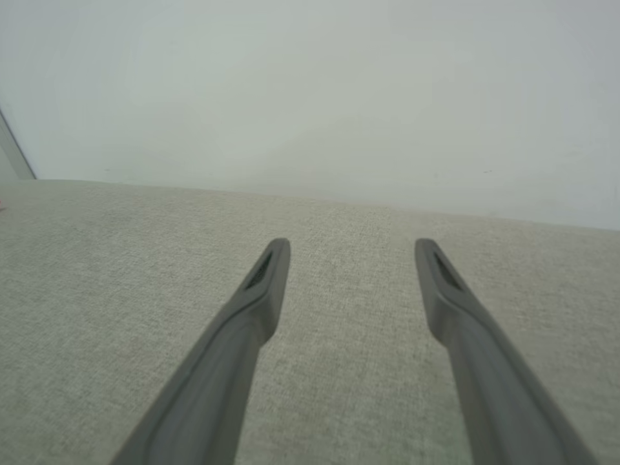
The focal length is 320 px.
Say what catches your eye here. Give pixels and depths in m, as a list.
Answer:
- pale wall (349,97): 0.444 m

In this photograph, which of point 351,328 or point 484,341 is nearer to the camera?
point 484,341

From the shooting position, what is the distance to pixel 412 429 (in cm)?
11.6

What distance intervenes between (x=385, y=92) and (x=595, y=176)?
301 millimetres

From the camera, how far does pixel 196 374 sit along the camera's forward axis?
6.7 centimetres

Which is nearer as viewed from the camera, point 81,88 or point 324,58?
point 324,58

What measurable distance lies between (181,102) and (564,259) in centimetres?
58.9

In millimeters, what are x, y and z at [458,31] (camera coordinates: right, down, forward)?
(178, -242, 355)

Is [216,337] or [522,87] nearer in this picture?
[216,337]

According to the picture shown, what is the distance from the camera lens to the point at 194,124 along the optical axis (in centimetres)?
57.4

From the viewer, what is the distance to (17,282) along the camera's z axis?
0.764 feet

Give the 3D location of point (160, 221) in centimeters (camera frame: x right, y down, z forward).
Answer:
(-13.4, -1.0, 30.1)

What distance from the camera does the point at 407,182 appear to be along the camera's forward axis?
1.544ft

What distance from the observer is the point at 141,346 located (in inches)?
6.68

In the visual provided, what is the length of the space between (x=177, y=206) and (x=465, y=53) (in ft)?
1.239

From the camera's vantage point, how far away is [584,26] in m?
0.303

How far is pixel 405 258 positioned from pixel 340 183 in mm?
317

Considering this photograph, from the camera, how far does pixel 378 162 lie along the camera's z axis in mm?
473
